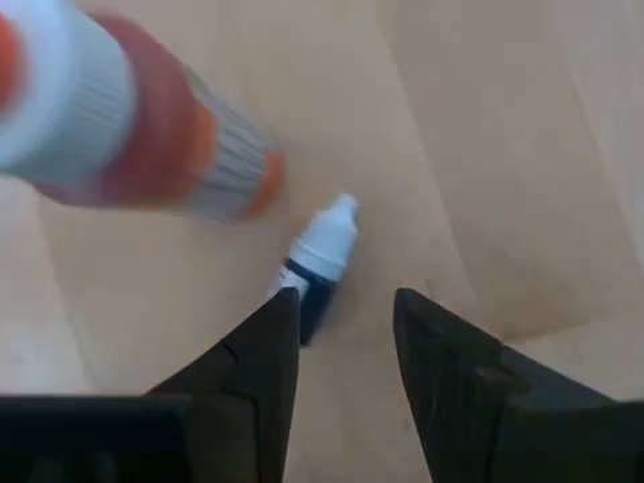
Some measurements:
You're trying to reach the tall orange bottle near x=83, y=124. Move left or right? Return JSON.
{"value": "left"}

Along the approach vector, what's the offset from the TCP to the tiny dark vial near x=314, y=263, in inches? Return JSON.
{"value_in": 1.0}

